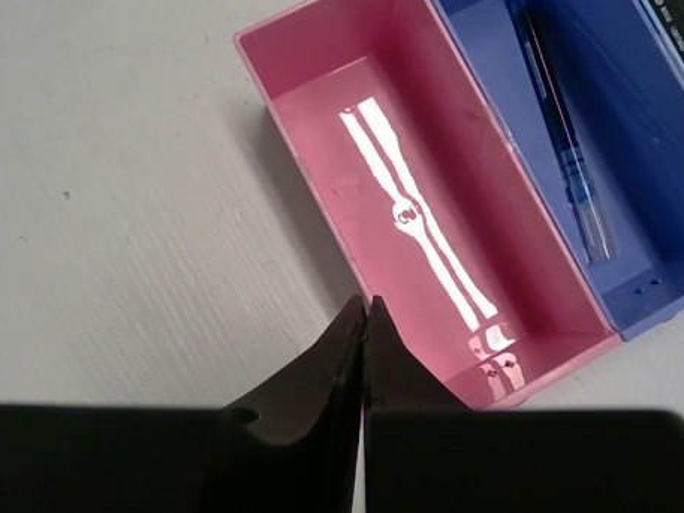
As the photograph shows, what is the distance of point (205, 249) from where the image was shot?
0.284 metres

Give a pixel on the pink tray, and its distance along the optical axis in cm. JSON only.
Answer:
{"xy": [309, 139], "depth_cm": 28.4}

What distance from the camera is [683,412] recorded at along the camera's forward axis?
0.890 feet

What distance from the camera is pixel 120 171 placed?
289mm

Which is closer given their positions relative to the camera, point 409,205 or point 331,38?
point 331,38

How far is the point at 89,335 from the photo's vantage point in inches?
11.10

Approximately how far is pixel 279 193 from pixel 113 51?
10.9 centimetres

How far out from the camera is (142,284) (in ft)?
0.930

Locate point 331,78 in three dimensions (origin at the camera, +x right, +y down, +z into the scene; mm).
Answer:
(-5, -87, 287)

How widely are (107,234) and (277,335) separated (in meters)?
0.094

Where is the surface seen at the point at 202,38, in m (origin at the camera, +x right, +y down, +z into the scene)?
(-0.069, -0.109, 0.294)

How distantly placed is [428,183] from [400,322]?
0.068m

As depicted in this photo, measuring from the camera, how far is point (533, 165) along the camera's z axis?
28.1 cm

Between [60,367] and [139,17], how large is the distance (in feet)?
0.568

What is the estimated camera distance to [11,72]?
29.5 centimetres

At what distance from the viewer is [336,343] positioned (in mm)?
111

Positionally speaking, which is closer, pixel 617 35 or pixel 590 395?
pixel 617 35
